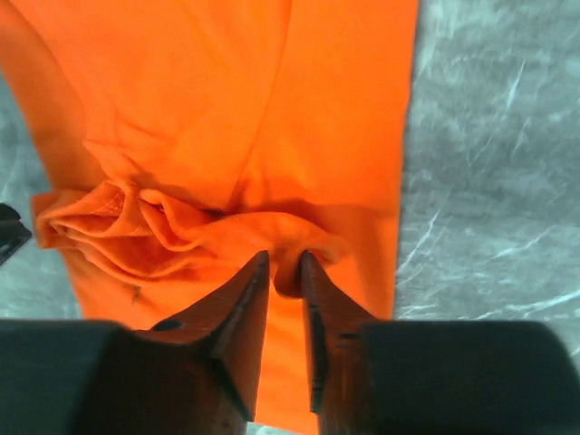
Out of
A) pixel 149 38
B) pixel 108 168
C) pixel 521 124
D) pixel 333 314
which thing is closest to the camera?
pixel 333 314

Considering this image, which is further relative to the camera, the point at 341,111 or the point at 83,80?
the point at 83,80

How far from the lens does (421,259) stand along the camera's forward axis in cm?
18.6

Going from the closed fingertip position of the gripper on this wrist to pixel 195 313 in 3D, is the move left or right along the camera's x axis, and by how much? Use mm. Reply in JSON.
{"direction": "left", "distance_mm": 19}

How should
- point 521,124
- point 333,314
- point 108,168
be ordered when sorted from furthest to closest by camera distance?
point 108,168 > point 521,124 > point 333,314

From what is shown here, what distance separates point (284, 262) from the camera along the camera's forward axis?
0.561ft

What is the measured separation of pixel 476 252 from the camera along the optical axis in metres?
0.176

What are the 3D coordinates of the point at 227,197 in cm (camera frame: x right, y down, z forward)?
(-3.7, -1.0, 18.8)

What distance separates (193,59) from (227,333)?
13.8cm

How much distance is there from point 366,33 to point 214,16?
0.224ft

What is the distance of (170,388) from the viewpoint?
52 millimetres

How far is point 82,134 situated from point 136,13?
79 millimetres

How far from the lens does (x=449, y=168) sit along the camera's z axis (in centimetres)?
16.3

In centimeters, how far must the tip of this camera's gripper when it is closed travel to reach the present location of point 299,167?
4.9

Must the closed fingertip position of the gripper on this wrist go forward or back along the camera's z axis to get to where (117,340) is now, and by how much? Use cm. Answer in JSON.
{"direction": "back", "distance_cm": 10.9}

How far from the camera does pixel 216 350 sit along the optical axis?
2.98 inches

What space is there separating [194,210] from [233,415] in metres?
0.119

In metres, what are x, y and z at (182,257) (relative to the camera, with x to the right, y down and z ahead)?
(-0.063, 0.023, 0.196)

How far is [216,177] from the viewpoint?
0.608 ft

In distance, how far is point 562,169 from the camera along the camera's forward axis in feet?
0.492

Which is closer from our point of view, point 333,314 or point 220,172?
point 333,314

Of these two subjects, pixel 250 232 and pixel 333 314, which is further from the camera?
pixel 250 232

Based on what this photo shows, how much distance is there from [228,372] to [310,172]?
10.9 centimetres

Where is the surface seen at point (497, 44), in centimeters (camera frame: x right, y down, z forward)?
(7.9, -6.7, 13.9)

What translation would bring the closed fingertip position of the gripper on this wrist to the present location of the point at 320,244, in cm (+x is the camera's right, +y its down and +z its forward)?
(1.6, -0.5, 2.3)

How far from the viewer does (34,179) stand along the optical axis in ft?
0.803

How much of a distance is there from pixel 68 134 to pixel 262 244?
14.0 cm
